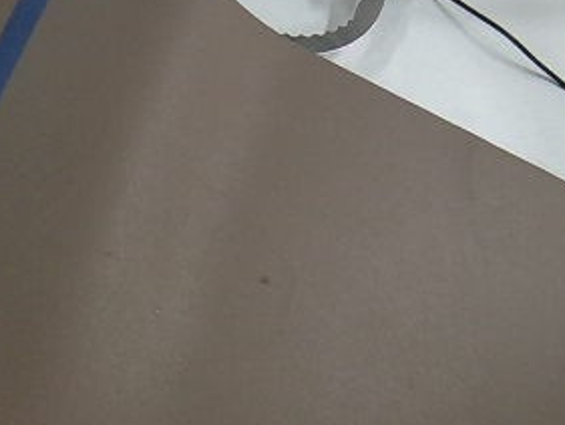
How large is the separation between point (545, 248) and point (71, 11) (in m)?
0.230

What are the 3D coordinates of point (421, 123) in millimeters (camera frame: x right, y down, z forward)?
(63, -40, 428)

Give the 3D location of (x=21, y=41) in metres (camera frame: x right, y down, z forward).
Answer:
(-0.099, -0.064, 0.361)

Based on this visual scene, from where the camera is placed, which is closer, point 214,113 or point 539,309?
point 214,113

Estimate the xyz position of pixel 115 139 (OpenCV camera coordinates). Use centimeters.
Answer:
(-6.3, -2.7, 35.9)

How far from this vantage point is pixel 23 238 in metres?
0.326

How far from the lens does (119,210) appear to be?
13.62 inches

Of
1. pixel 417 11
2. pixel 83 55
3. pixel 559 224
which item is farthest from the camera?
pixel 417 11

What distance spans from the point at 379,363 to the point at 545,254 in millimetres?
110

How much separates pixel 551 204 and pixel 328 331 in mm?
144

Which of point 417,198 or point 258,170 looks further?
point 417,198

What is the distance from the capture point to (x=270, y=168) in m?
0.382

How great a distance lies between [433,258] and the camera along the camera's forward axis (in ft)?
1.300

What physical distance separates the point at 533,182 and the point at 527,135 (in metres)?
0.181

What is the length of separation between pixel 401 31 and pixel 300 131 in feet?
0.769

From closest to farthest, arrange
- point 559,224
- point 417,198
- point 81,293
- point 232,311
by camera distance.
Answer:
1. point 81,293
2. point 232,311
3. point 417,198
4. point 559,224

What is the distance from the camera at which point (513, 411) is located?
379mm

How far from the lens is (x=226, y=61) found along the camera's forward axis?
0.397 metres

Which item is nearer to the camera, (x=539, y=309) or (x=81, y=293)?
(x=81, y=293)

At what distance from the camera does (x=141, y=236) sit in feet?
1.133

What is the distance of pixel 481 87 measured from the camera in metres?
0.615

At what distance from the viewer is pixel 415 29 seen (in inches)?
24.10

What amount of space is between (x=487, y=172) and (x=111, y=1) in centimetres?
18.3
